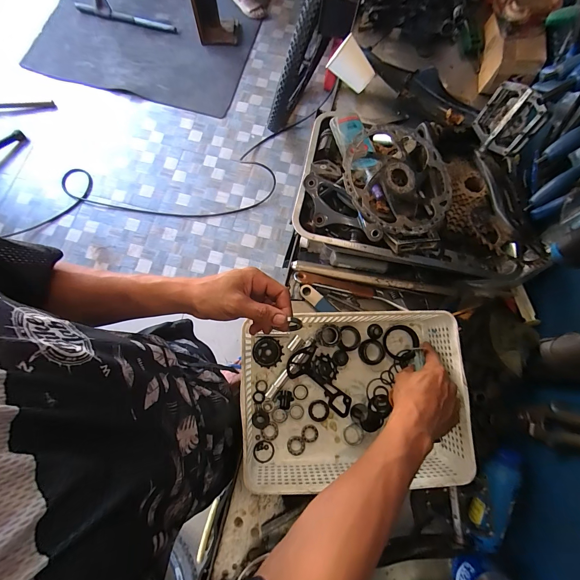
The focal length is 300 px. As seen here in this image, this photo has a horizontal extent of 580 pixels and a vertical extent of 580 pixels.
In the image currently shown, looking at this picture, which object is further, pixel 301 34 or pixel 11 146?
pixel 11 146

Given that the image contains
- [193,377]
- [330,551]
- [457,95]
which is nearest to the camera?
[330,551]

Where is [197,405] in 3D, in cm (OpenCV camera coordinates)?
(-13.9, 17.4, 44.2)

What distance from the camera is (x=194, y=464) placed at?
371mm

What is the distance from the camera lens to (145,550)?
26.0 cm

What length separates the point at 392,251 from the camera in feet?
1.610

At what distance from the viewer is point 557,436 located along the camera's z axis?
0.405 m

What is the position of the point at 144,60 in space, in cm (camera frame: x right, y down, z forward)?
(-85.4, -133.8, 171.9)

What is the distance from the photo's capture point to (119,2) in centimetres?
182.1

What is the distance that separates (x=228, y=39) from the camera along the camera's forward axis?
171.4cm

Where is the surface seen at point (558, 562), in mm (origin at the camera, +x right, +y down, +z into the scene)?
(338, 343, 381)

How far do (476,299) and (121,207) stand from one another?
1.610m

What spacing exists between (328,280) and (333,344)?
0.430ft

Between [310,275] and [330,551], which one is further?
[310,275]

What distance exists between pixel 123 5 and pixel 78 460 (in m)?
2.649

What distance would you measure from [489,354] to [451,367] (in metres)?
0.103

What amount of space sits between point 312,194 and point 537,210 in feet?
1.163

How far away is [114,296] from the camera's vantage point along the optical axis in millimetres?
370

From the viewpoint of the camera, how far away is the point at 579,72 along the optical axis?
0.329 metres

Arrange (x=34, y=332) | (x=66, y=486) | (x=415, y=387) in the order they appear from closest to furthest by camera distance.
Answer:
(x=66, y=486) → (x=34, y=332) → (x=415, y=387)

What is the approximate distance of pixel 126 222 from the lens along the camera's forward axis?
1.495 m

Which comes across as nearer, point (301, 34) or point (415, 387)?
point (415, 387)

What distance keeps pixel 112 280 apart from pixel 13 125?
6.522ft
